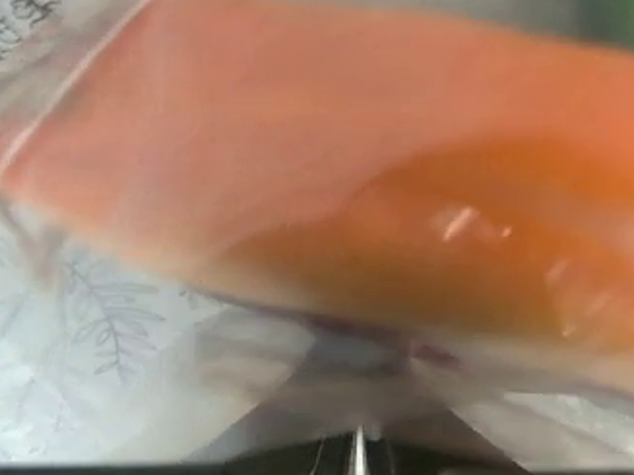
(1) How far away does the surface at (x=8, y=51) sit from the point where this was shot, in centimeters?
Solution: 10.0 centimeters
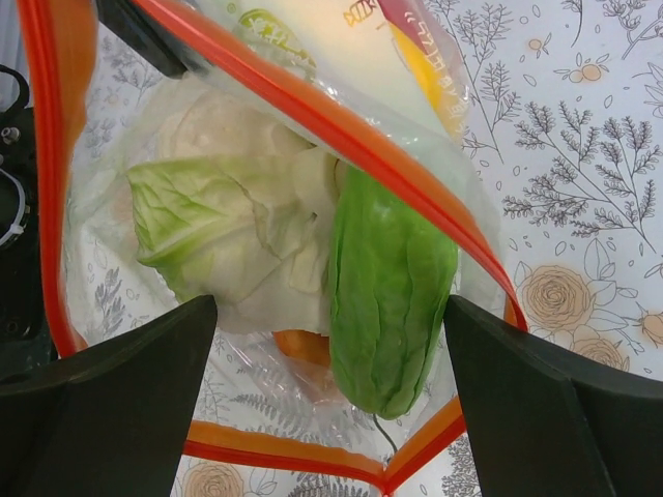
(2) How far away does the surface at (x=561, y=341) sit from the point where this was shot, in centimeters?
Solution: 23.4 centimeters
